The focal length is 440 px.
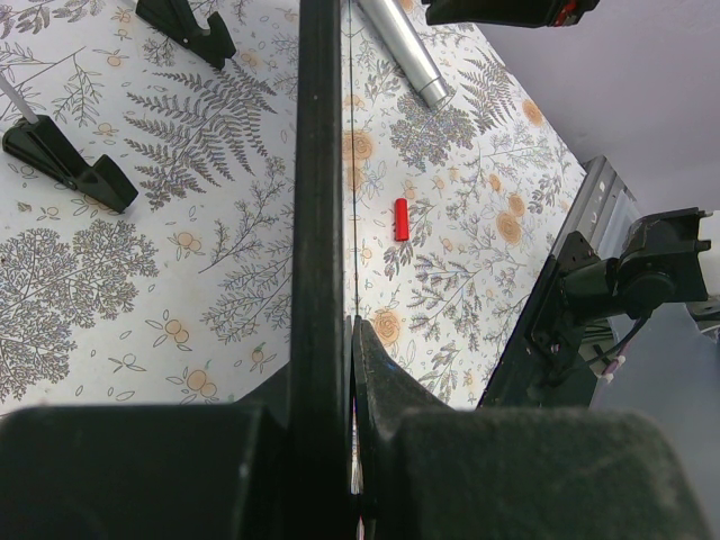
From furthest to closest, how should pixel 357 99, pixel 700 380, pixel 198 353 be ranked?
pixel 700 380 → pixel 357 99 → pixel 198 353

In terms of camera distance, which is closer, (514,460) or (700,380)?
(514,460)

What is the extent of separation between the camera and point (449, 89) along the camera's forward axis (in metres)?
0.52

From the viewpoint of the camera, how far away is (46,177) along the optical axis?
0.27 meters

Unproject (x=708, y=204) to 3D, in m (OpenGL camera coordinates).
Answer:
(0.527, 0.103, -0.643)

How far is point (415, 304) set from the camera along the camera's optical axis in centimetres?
39.2

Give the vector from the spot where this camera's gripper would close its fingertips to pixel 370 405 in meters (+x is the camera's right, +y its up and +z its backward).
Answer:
(0.005, -0.005, 0.073)

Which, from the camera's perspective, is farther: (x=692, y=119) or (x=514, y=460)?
(x=692, y=119)

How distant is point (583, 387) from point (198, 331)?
1.373ft

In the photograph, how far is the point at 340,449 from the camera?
0.06 metres

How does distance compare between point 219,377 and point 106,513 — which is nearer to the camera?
point 106,513

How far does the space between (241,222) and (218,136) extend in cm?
7.1

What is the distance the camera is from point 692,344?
66.1 cm

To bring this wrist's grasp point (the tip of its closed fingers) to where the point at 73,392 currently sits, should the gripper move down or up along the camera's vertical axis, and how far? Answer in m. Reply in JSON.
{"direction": "down", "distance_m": 0.047}

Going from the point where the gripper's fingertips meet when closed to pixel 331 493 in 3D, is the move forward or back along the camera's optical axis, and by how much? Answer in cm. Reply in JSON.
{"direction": "back", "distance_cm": 9.0}

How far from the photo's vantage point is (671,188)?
2.154 feet

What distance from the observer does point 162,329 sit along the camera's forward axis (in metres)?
0.28

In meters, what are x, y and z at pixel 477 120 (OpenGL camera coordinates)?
(0.153, 0.185, -0.531)

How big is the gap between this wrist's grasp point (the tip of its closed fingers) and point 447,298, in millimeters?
281

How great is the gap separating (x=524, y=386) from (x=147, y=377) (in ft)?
1.13

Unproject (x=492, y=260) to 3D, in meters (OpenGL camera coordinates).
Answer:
(0.149, 0.014, -0.466)

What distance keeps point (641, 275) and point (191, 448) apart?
475mm

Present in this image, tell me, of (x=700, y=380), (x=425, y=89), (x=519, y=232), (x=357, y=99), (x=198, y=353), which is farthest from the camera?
(x=700, y=380)

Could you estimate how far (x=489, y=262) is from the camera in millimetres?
464

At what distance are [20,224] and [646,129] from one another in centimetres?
73.9

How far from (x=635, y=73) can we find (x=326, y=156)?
2.278 feet

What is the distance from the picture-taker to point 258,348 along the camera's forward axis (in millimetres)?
304
